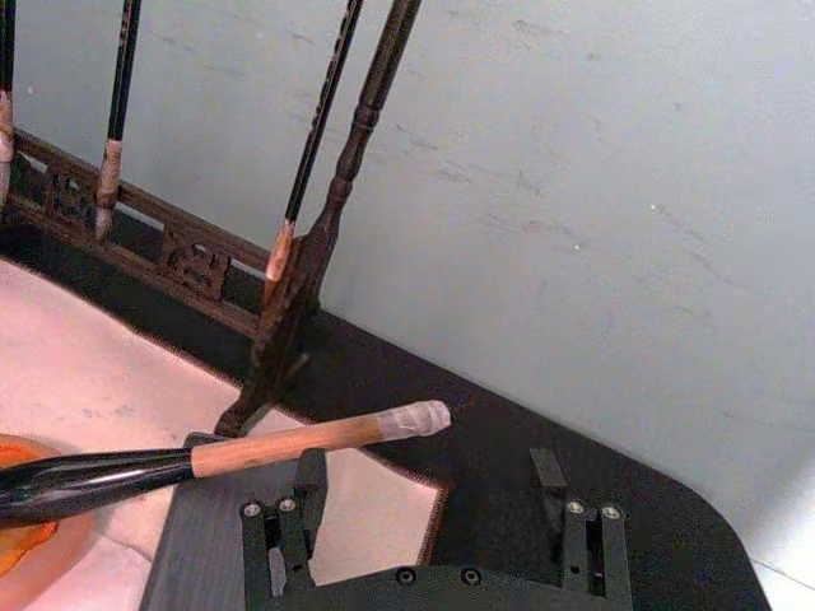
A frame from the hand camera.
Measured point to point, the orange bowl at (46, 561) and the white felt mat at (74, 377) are 130 mm apart.
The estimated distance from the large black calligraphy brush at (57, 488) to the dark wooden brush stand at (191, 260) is 156 mm.
